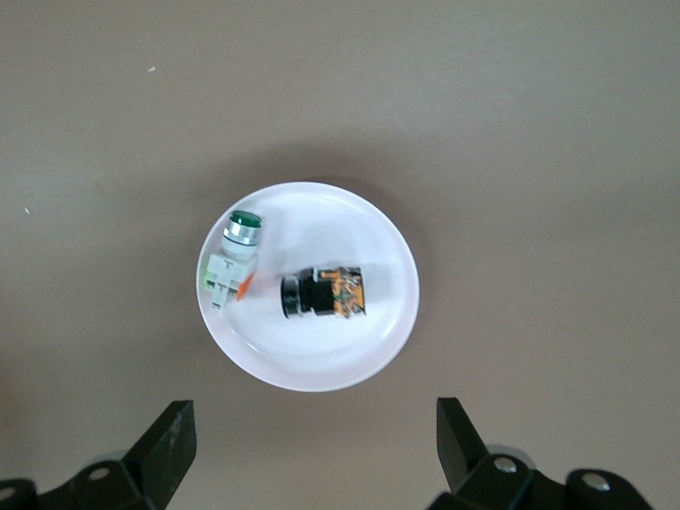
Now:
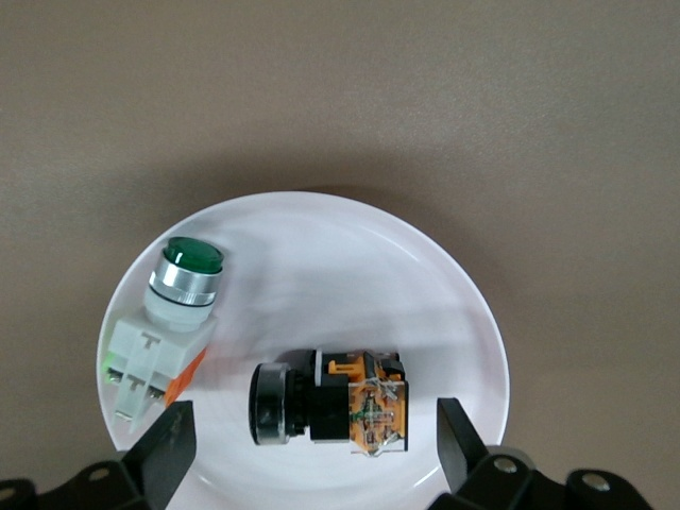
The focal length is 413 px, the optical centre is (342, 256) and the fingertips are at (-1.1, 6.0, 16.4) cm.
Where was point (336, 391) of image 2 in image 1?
[325, 284]
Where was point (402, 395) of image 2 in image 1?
[359, 284]
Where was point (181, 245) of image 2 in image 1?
[239, 214]
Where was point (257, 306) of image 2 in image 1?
[280, 246]
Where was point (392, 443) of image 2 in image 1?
[358, 311]
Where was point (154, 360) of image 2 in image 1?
[231, 274]
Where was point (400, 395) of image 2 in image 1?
[358, 284]
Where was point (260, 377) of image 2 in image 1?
[285, 283]
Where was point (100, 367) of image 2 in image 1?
[199, 281]
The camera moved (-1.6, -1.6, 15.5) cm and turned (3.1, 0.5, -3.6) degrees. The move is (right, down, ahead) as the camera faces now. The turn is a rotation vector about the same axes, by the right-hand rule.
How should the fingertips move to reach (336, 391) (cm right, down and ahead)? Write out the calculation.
In image 1: (325, 284)
Lens distortion: small
Corrected for the turn = (325, 284) rotated by (-3.1, -0.5, 3.6) degrees = (319, 305)
Shift in y = 305 - 391 = -86 px
Pixels from centre = 305 - 256 = 49 px
Depth = (focal length * move down - pixels from centre * move ahead) / shift = (413 * (-1.6) - 49 * 15.5) / (-86) = (-660.8 - 759.5) / (-86) = -1420.3 / (-86) = 16.5 cm
Right of the camera = (x - centre x) * depth / focal length = (336 - 342) * 16.5 / 413 = -0.2 cm
Down from the camera = (y - centre y) * depth / focal length = (391 - 256) * 16.5 / 413 = 5.4 cm
From the fingertips = (right, down, depth) - fingertips = (-0.2, 5.4, 16.5) - (-1.1, 6.0, 16.4) = (0.9, -0.6, 0.1) cm
Between the fingers? yes
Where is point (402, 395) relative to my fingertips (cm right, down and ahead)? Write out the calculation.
In image 1: (359, 284)
Lens distortion: small
Corrected for the turn = (359, 284) rotated by (-3.1, -0.5, 3.6) degrees = (353, 307)
Shift in y = 307 - 395 = -88 px
Pixels from centre = 307 - 256 = 51 px
Depth = (focal length * move down - pixels from centre * move ahead) / shift = (413 * (-1.6) - 51 * 15.5) / (-88) = (-660.8 - 790.5) / (-88) = -1451.3 / (-88) = 16.5 cm
Right of the camera = (x - centre x) * depth / focal length = (402 - 342) * 16.5 / 413 = 2.4 cm
Down from the camera = (y - centre y) * depth / focal length = (395 - 256) * 16.5 / 413 = 5.6 cm
From the fingertips = (right, down, depth) - fingertips = (2.4, 5.6, 16.5) - (-1.1, 6.0, 16.4) = (3.5, -0.4, 0.1) cm
Between the fingers? maybe
